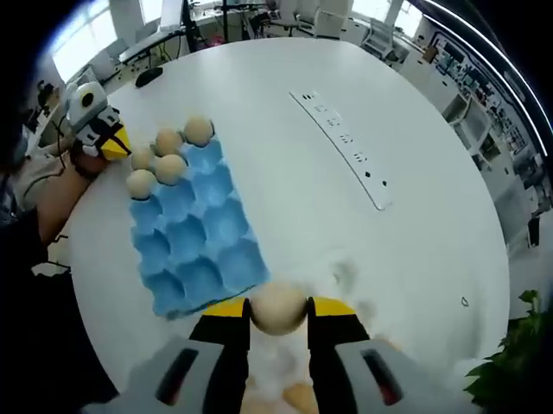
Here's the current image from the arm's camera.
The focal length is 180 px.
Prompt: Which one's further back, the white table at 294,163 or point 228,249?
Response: the white table at 294,163

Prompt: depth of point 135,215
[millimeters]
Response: 183 mm

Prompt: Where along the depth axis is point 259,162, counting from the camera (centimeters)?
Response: 25.5 cm

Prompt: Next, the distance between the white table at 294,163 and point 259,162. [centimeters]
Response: 5.0 cm

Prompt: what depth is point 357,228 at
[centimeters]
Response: 23.3 cm

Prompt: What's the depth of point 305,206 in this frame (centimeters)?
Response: 23.7 cm

